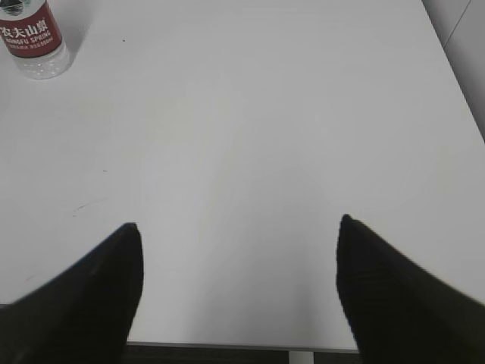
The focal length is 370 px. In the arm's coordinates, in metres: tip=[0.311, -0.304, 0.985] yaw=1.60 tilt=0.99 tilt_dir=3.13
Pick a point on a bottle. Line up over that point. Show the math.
Bottle: at (32, 42)
Going straight down, the gripper lands at: (221, 339)
Offset right in the picture ≈ -0.205 m
Offset up in the picture ≈ 0.289 m
Picture right, in the arm's axes = (cos(yaw), sin(yaw)) = (cos(1.60), sin(1.60)) = (-0.029, 1.000)
Picture up, in the arm's axes = (-sin(yaw), cos(yaw)) = (-1.000, -0.029)
Move = offset right × picture right + offset up × picture up = -0.205 × (-0.029, 1.000) + 0.289 × (-1.000, -0.029) = (-0.283, -0.213) m
Target = tip + move = (0.311, -0.304) + (-0.283, -0.213) = (0.028, -0.517) m
Distance to move = √((-0.283)² + (-0.213)²) = 0.354 m
Lined up to begin with (within 0.02 m)? 0.354 ≥ 0.02, so no
